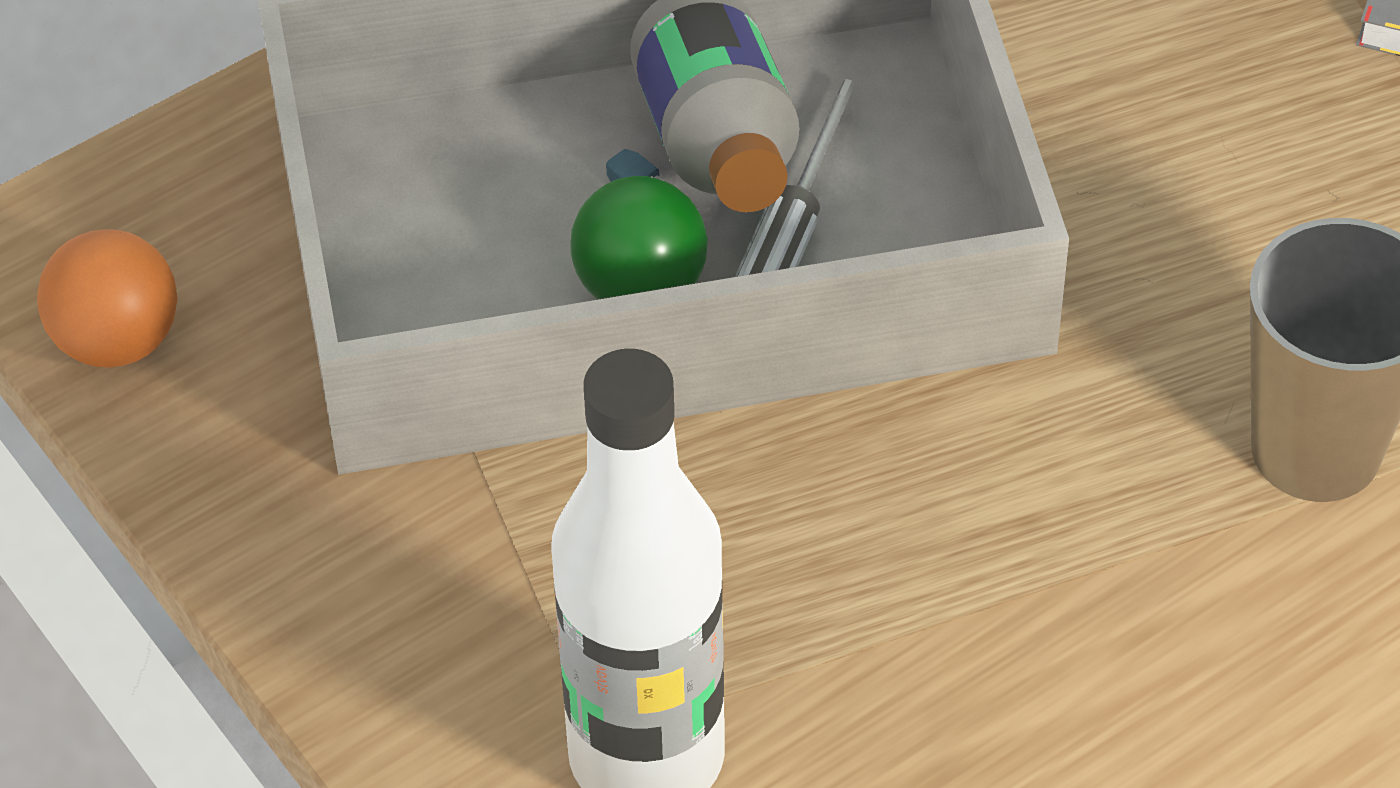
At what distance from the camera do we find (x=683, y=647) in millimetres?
1289

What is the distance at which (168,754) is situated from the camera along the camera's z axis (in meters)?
0.848

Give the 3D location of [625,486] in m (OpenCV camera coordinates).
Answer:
(-0.025, 0.031, 1.229)

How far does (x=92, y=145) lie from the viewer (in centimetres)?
158.2

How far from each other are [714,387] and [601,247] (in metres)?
0.073

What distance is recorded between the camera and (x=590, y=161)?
1.567 metres

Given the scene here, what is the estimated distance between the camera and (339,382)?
56.11 inches

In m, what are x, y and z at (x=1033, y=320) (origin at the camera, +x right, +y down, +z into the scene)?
(0.136, -0.030, 1.483)

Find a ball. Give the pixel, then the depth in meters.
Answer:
(107, 298), 1.466 meters

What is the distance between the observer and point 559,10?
5.132 feet

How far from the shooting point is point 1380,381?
137.9cm

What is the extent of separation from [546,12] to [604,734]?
1.217 feet

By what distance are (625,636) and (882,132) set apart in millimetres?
374

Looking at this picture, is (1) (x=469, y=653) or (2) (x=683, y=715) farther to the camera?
(1) (x=469, y=653)

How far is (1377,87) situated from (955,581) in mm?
324

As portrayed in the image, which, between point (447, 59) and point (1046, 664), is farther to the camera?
point (447, 59)

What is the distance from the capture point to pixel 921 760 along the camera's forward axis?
4.556 feet

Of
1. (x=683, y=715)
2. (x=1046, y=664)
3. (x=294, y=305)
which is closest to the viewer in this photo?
(x=683, y=715)
